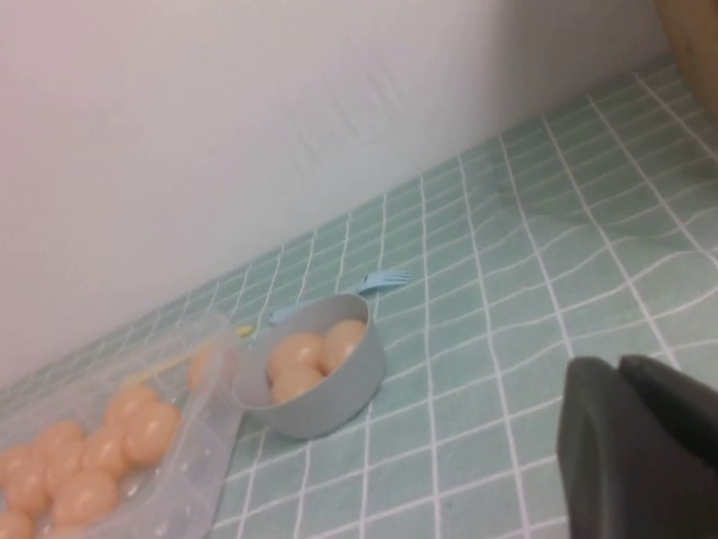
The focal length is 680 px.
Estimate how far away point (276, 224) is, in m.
0.846
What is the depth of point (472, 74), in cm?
73.2
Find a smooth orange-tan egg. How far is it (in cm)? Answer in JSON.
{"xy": [150, 429], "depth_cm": 55.2}
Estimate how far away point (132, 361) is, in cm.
65.0
